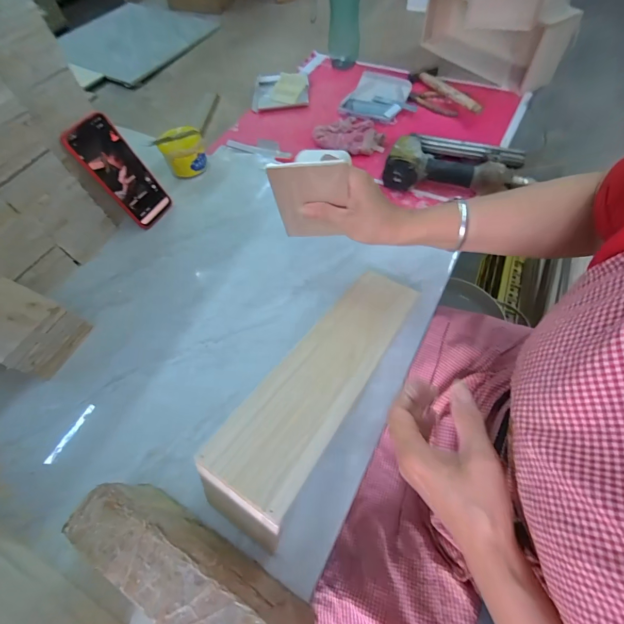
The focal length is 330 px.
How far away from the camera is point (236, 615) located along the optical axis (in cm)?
22.9

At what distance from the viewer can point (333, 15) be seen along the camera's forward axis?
2.529ft

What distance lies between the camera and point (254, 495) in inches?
10.15

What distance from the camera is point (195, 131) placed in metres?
0.601

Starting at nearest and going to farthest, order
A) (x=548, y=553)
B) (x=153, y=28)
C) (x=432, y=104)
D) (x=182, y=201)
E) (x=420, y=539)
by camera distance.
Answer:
(x=548, y=553), (x=420, y=539), (x=182, y=201), (x=432, y=104), (x=153, y=28)

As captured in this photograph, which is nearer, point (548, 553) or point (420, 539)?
point (548, 553)

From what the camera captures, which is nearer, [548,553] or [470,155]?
[548,553]

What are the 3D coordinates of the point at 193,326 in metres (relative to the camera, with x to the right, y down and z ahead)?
(-0.170, 0.021, 0.469)

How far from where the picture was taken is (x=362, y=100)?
2.503ft

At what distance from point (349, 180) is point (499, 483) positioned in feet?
1.022

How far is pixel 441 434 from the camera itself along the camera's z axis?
460 mm

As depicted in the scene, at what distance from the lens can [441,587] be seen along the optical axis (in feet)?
1.229

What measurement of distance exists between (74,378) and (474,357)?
56.6 centimetres

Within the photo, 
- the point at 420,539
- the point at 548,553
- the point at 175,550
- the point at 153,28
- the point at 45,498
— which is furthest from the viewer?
the point at 153,28

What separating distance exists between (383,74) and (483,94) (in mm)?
239

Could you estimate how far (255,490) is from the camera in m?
0.261

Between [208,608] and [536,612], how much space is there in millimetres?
223

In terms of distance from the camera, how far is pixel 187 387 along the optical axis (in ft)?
1.397

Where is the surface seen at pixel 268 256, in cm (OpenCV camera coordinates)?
(-6.9, -9.0, 52.6)

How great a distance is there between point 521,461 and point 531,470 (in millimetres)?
11

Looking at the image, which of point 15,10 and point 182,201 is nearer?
point 15,10

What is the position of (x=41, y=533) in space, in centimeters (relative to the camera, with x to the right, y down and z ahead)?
(-28.7, 23.5, 34.7)

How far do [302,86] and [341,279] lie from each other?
0.581m
